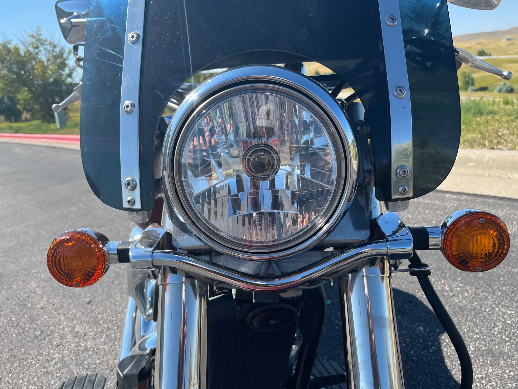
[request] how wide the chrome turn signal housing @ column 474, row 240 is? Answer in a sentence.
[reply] The chrome turn signal housing @ column 474, row 240 has a width of 7.7 cm.
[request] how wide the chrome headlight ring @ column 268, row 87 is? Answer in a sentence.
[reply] The chrome headlight ring @ column 268, row 87 has a width of 20.1 cm.
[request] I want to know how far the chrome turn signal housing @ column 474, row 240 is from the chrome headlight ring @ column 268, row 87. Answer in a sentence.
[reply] The real-world distance between the chrome turn signal housing @ column 474, row 240 and the chrome headlight ring @ column 268, row 87 is approximately 28.7 cm.
